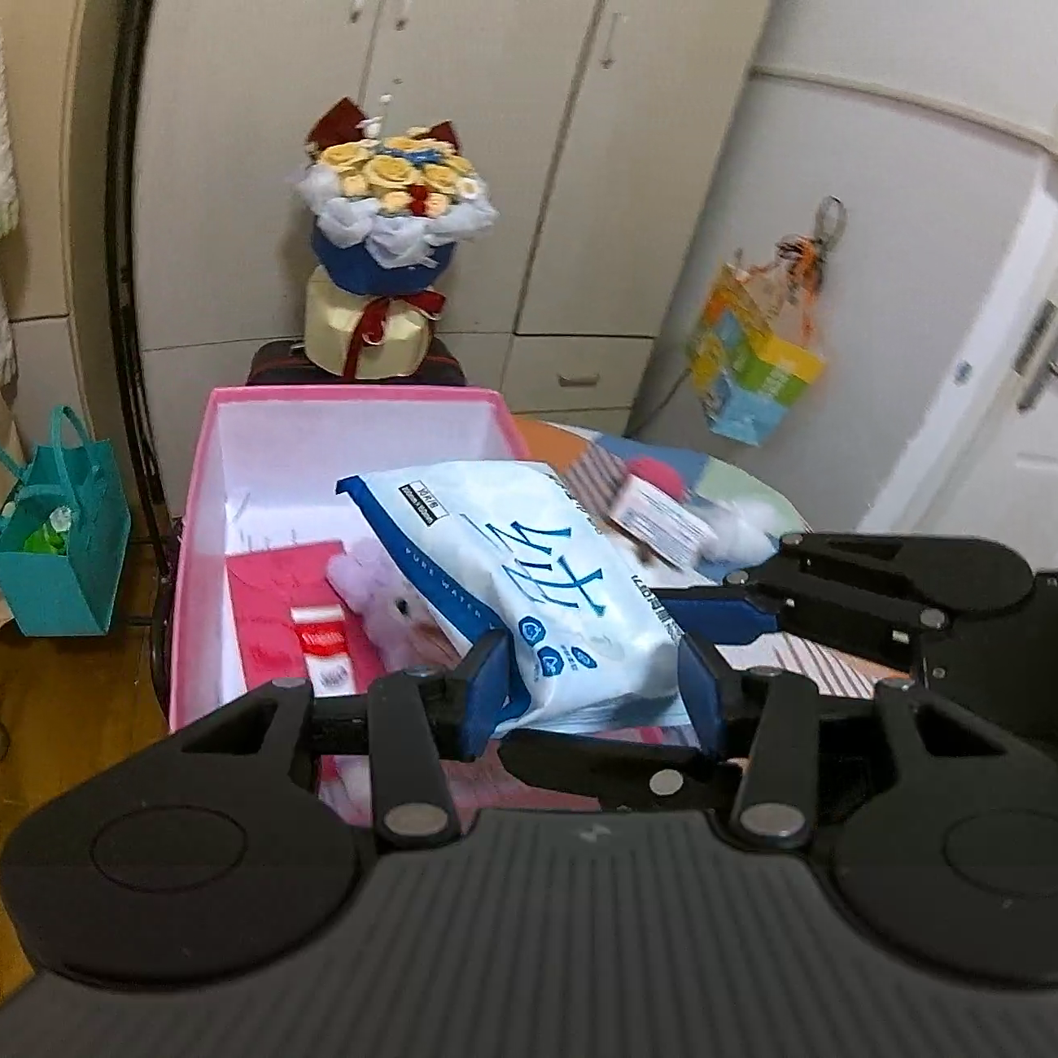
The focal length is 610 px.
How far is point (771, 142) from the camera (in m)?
0.987
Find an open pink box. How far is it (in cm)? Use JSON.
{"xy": [202, 522], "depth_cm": 29.3}
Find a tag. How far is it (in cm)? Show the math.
Position in the image: (670, 513)
Opposite edges: (618, 494), (701, 555)
Size in the image = sqrt((701 - 618)^2 + (555 - 494)^2) = 103 px
Actual size: about 8.8 cm
Depth = focal length * actual size / size in the image = 610 * 8.8 / 103 = 52.1 cm
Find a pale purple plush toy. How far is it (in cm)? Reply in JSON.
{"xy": [385, 599], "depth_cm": 35.5}
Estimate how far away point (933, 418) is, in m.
0.763
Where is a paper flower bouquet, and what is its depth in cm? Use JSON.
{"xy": [393, 245], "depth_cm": 65.1}
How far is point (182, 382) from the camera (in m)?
0.875
